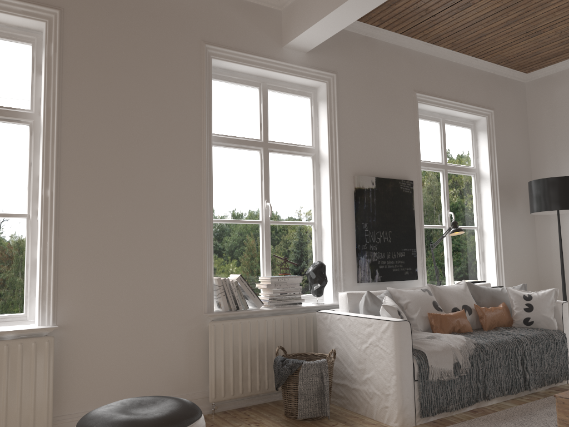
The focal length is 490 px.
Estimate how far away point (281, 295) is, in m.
3.79
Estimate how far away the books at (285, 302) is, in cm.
378.8
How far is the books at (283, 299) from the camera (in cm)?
379.6
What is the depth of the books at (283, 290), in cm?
380.5
